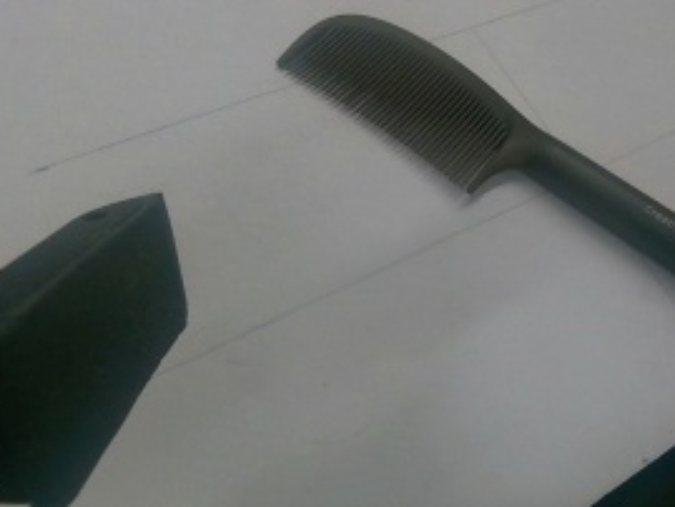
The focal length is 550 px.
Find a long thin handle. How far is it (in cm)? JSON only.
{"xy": [611, 202], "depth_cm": 22.3}
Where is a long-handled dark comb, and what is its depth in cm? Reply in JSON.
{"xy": [377, 69], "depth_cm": 24.2}
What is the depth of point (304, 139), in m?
0.23
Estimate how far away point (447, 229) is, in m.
0.22
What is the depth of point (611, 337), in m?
0.21
